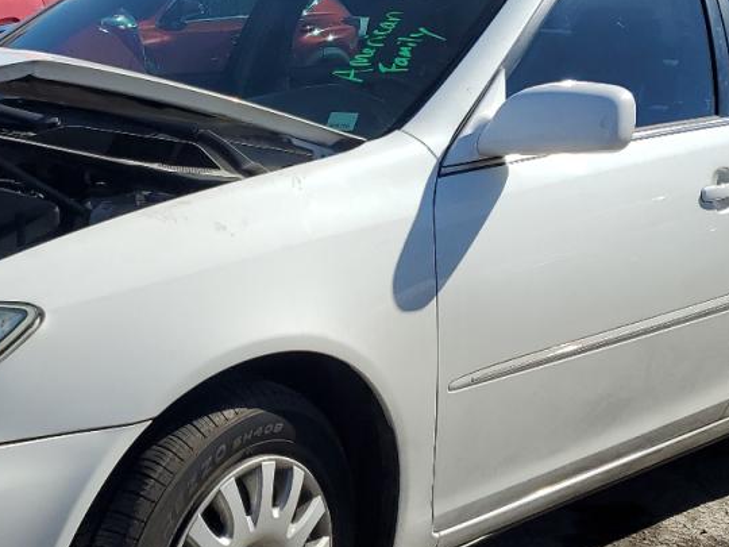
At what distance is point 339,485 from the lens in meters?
2.70

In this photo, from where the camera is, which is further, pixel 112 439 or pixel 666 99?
pixel 666 99

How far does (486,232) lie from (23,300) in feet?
3.53

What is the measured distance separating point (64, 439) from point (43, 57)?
73cm

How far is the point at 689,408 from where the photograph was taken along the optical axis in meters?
3.60

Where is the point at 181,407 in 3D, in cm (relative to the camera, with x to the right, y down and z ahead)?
(-32, 23, 237)

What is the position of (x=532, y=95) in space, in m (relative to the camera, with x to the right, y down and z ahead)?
(0.34, -0.37, 2.88)

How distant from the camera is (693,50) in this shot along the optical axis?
12.1 ft

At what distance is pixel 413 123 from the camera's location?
290 cm

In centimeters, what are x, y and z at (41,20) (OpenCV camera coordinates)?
(-92, -72, 386)

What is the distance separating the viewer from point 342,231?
261 centimetres

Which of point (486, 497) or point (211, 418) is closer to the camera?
point (211, 418)

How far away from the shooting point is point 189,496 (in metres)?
2.34

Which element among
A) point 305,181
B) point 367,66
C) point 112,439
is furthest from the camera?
point 367,66

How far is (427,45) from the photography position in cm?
314

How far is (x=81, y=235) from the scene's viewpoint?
2.30 meters

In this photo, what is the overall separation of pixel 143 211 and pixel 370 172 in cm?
53

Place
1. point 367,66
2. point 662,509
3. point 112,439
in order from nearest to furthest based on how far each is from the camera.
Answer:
1. point 112,439
2. point 367,66
3. point 662,509

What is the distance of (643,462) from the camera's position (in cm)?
354

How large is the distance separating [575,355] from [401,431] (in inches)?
22.0

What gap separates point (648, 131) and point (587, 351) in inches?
23.6

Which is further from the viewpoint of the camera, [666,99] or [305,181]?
[666,99]

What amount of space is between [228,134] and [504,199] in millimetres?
593
